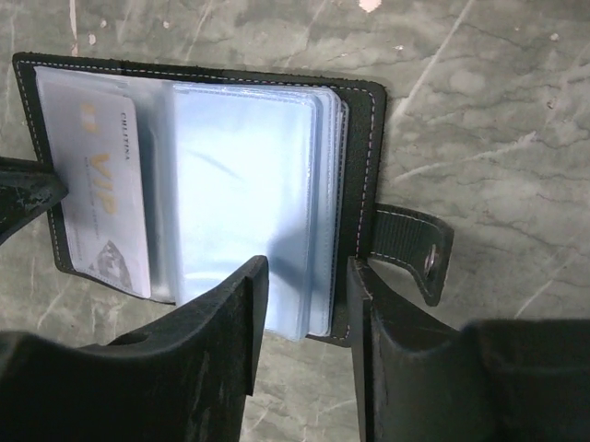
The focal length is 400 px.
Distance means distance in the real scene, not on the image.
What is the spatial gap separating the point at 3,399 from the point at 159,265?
14.8 centimetres

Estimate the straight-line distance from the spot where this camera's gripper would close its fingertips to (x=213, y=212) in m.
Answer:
0.043

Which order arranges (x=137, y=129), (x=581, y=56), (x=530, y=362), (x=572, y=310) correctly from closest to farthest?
1. (x=530, y=362)
2. (x=581, y=56)
3. (x=572, y=310)
4. (x=137, y=129)

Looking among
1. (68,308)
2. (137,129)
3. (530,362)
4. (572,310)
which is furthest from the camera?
(68,308)

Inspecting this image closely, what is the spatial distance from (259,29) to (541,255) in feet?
0.403

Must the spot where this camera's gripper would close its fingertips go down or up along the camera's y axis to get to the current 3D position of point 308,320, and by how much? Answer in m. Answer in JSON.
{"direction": "down", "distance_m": 0.022}

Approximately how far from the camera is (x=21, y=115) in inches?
7.53

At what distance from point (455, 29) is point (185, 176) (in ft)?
0.351

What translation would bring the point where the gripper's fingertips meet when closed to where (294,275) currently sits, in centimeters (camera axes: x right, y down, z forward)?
(-0.5, 0.3, 0.3)

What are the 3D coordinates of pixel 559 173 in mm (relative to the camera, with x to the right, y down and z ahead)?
(82, -15, 118)

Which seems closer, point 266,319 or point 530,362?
point 530,362

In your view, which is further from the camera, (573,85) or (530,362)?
(573,85)

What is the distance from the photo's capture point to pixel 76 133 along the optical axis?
171 mm

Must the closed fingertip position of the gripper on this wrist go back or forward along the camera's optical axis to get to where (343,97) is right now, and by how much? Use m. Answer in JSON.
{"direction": "back", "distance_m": 0.018}

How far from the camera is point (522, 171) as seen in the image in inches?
4.81

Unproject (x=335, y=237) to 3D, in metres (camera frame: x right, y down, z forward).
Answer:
(0.015, 0.006, 0.146)

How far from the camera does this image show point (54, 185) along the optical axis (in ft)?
0.595

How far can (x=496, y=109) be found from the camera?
0.391 feet

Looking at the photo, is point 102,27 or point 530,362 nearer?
point 530,362

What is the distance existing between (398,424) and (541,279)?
0.098 metres

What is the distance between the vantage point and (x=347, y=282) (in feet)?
0.486

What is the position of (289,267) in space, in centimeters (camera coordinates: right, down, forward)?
(-0.2, 1.8, 15.2)

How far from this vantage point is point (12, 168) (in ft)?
0.552

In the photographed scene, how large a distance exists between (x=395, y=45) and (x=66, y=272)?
193 mm

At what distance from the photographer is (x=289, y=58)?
13.8 centimetres

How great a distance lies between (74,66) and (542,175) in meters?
0.181

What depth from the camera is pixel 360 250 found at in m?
0.147
